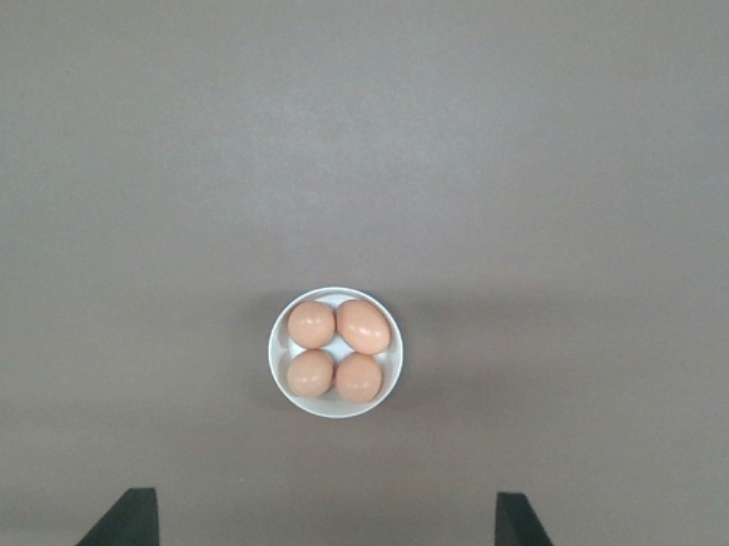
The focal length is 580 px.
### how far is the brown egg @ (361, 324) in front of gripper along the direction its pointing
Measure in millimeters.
The brown egg @ (361, 324): 349 mm.

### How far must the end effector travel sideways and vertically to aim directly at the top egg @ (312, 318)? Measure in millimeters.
37 mm left and 2 mm up to line up with the top egg @ (312, 318).

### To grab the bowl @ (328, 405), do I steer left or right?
For the bowl, it's left.

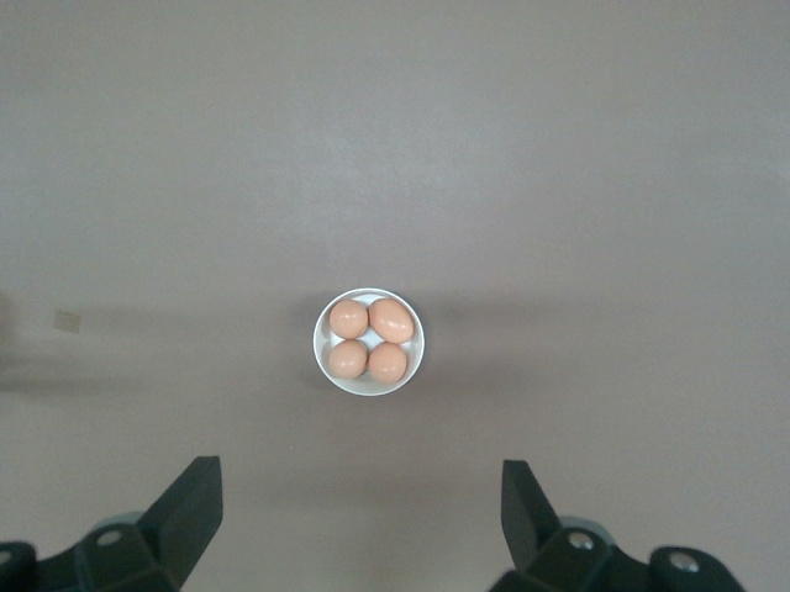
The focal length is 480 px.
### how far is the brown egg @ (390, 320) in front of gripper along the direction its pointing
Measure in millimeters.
The brown egg @ (390, 320): 355 mm.

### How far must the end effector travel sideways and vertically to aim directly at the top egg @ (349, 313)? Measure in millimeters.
37 mm left and 3 mm up to line up with the top egg @ (349, 313).

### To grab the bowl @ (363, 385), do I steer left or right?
For the bowl, it's left.

